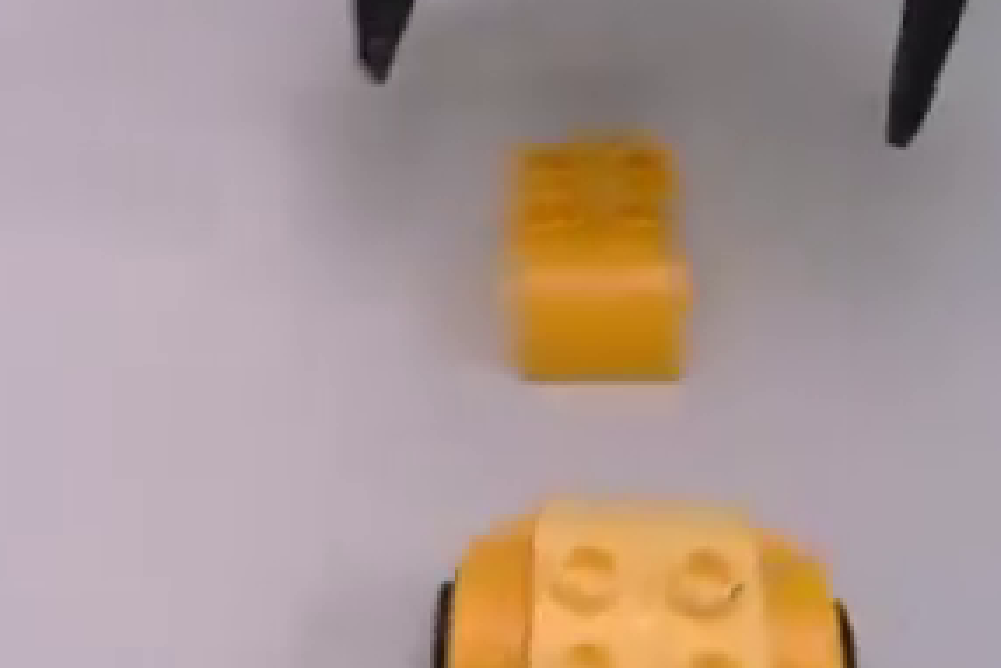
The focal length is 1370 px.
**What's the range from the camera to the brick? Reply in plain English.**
The brick appears at a camera distance of 25.6 centimetres.

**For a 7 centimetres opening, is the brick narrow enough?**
yes

